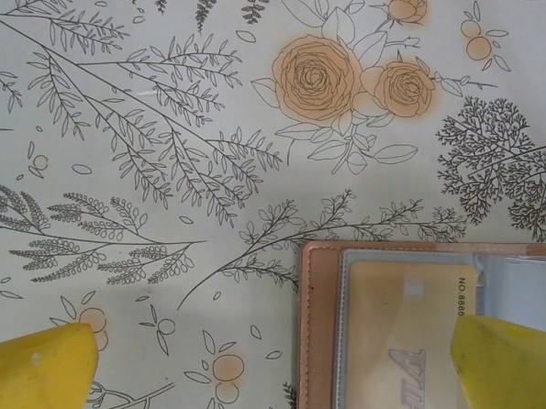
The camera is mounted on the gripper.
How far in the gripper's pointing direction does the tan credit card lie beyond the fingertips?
5.1 cm
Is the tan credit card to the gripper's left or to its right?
right
